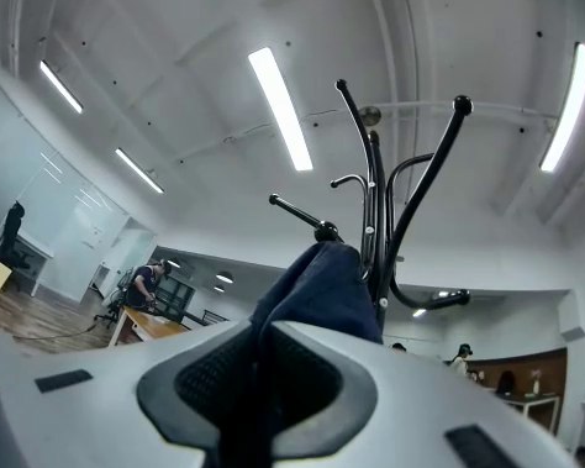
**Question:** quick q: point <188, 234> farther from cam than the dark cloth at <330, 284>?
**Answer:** yes

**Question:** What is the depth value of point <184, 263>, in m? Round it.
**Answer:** 4.79 m

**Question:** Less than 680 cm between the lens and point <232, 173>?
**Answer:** yes

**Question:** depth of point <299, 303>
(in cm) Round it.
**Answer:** 12 cm

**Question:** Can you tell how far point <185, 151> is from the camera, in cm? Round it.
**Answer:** 304 cm

